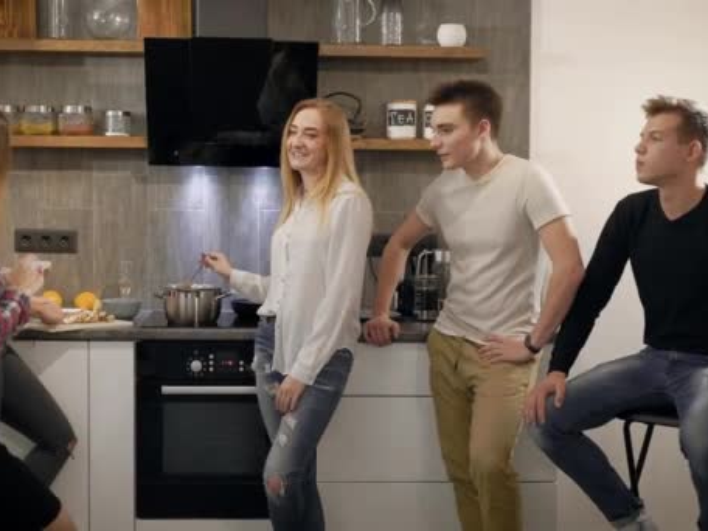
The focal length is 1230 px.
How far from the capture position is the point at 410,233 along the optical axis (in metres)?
3.98

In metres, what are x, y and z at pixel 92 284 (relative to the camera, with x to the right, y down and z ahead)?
(-0.99, 0.07, 4.63)

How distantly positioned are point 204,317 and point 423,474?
897mm

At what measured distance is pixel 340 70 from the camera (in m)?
4.59

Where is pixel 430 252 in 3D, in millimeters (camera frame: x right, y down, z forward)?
(276, -47, 4417)

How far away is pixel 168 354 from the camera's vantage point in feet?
13.3

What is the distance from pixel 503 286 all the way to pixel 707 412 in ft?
2.27

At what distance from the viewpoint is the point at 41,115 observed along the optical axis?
14.5 feet

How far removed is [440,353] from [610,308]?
93cm

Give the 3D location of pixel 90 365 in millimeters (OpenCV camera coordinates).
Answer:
(-857, 326, 3999)

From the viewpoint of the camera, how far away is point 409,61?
4604 millimetres

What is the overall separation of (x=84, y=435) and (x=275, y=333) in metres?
0.85

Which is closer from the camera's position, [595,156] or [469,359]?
[469,359]

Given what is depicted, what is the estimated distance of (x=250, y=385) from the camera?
4063 millimetres

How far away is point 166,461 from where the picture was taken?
4.09 m

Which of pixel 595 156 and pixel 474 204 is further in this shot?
pixel 595 156

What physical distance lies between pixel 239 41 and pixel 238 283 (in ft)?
2.79

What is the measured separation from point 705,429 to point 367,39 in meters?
2.00

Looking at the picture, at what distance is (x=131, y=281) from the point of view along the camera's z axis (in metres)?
4.62

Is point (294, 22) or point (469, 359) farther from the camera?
point (294, 22)

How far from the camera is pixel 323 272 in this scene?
349cm
